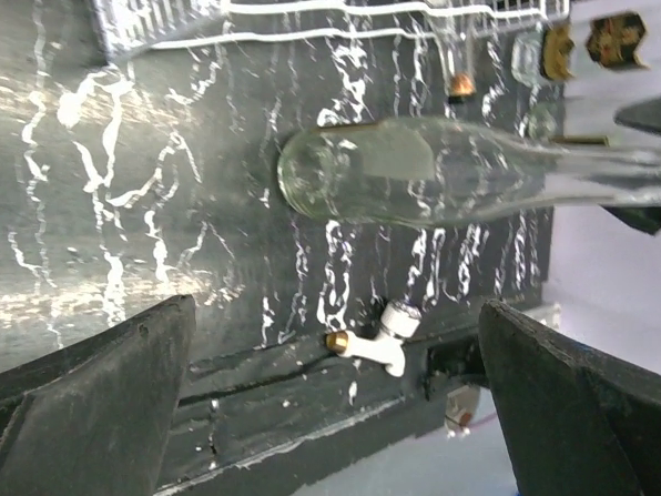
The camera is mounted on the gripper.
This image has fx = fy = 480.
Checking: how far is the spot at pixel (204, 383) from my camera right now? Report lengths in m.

0.400 meters

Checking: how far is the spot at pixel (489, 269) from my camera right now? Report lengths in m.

0.686 meters

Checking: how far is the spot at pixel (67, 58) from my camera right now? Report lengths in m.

0.300 meters

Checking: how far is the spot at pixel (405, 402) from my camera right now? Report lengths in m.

0.579 meters

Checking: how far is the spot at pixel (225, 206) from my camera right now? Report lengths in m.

0.387 meters

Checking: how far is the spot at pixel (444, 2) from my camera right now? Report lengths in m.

0.507 meters

